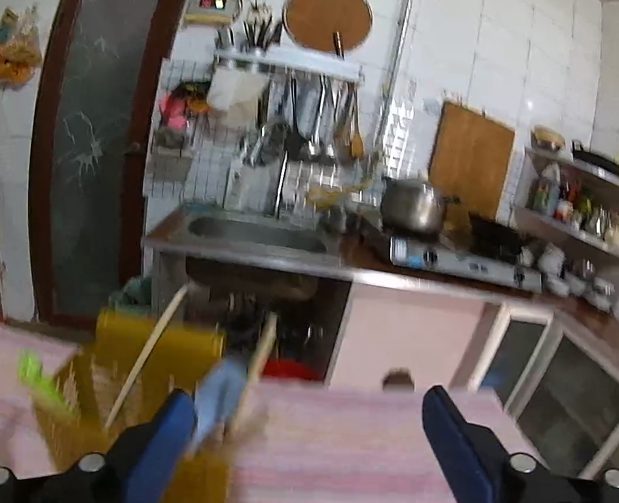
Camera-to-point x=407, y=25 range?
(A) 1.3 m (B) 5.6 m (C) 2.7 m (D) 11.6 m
A
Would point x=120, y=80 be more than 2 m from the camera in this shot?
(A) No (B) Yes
A
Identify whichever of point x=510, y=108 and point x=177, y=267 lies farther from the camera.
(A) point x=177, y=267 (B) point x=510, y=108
B
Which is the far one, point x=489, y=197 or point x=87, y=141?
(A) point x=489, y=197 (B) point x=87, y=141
A
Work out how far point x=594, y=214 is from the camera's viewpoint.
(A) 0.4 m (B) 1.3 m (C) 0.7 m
B
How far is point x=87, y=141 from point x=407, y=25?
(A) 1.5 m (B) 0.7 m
A
